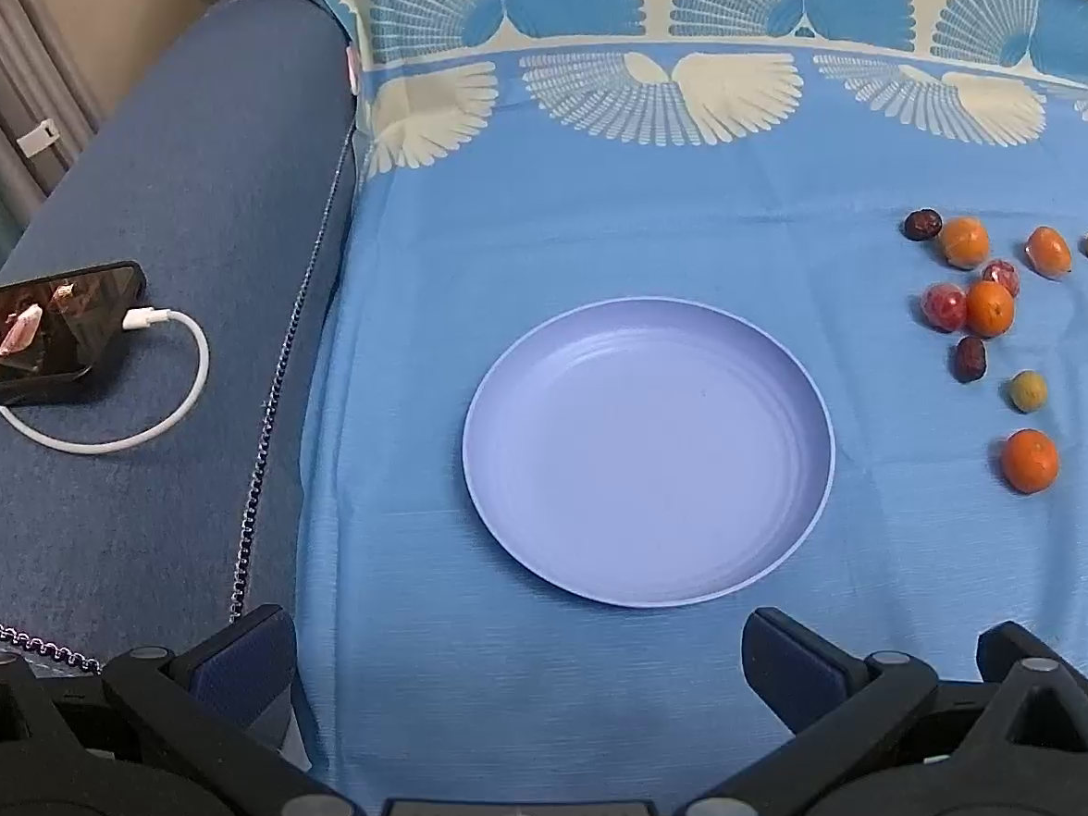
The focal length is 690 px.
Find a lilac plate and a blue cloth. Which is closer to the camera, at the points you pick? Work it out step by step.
Lilac plate: pixel (649, 448), depth: about 37.5 cm
Blue cloth: pixel (453, 677), depth: about 31.9 cm
Comparison: 31.9 < 37.5
Closer: blue cloth
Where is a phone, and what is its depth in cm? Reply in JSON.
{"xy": [27, 339], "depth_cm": 25.8}
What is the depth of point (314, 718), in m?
0.30
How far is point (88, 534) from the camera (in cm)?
23.9
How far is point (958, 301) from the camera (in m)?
0.38
